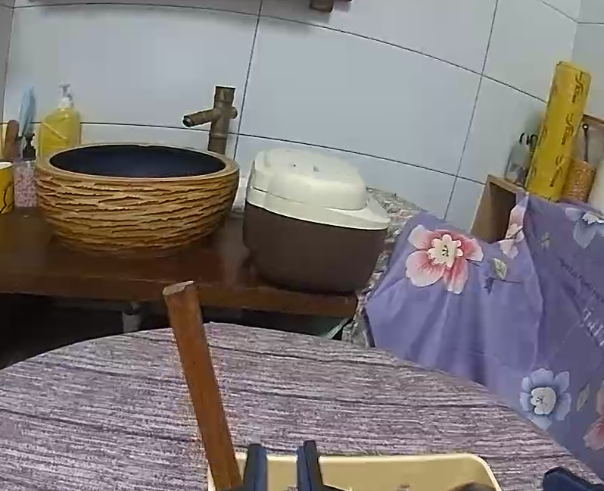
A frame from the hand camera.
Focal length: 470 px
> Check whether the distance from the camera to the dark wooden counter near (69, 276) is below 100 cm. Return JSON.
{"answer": true}
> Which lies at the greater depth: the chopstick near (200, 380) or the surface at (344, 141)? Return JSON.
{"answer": "surface at (344, 141)"}
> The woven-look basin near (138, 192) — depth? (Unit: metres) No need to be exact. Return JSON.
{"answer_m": 0.66}
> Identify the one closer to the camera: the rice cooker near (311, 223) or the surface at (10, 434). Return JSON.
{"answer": "surface at (10, 434)"}
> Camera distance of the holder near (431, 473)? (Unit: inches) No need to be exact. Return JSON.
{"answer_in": 8}
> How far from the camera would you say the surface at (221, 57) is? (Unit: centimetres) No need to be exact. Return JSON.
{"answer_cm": 101}
